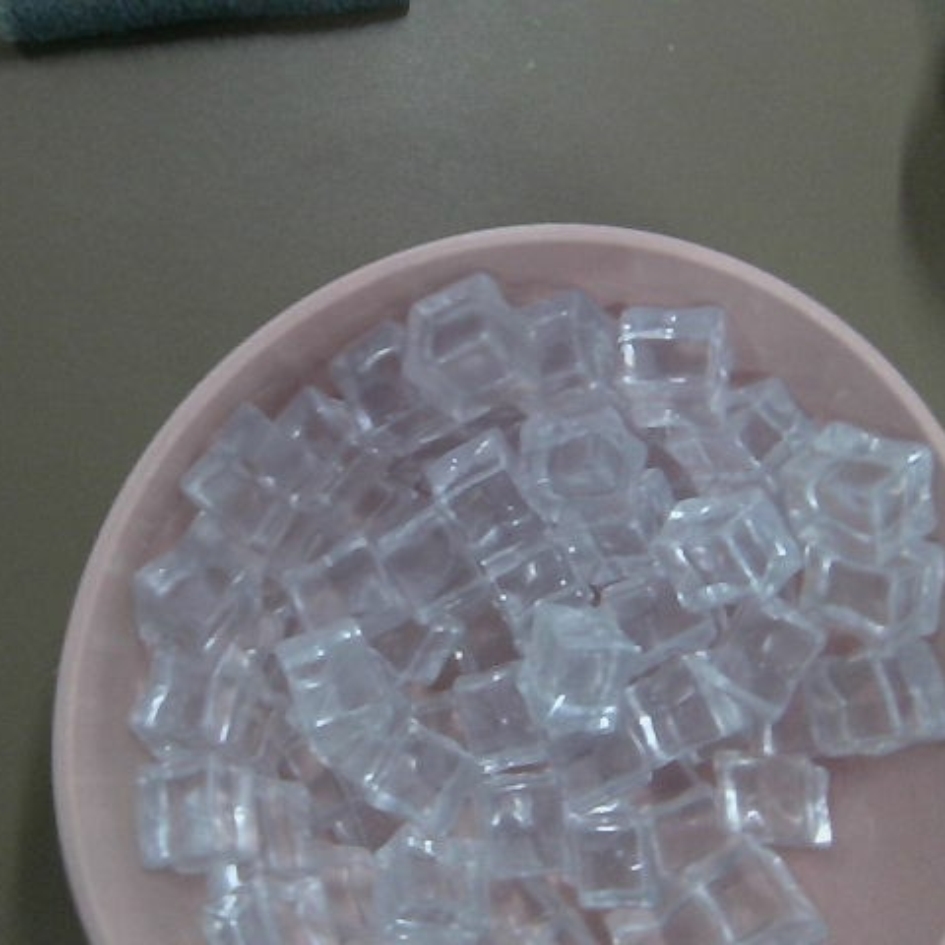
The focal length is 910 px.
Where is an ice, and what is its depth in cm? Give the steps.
Pixel: (725, 546)
Endpoints: (661, 562), (790, 534)
Span in pixels = sqrt((790 - 661)**2 + (562 - 534)**2) = 132 px
Real span ~ 3.0 cm
Depth = focal length * real span / span in pixels = 910 * 3.0 / 132 = 20.7 cm
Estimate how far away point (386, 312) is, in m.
0.202
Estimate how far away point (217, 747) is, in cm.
20.8
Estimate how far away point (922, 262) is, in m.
0.300
